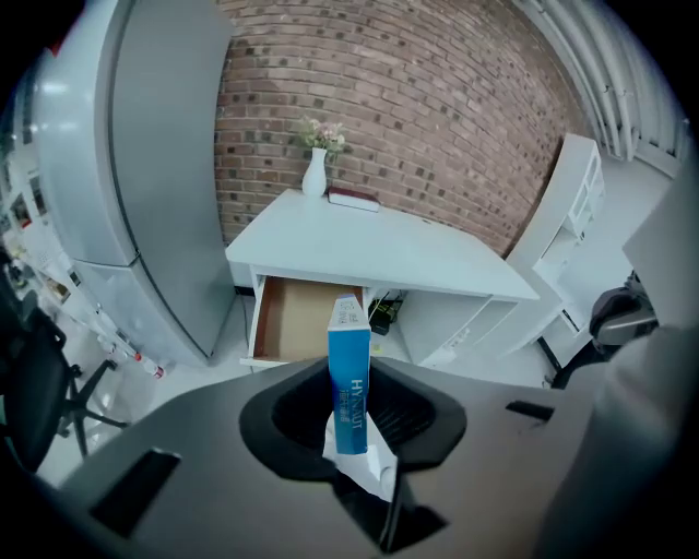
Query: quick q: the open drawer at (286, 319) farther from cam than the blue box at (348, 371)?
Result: yes
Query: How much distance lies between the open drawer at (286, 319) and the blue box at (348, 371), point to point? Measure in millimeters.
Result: 485 mm
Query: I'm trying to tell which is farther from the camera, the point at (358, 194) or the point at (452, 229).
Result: the point at (452, 229)
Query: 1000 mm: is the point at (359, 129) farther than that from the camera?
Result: no
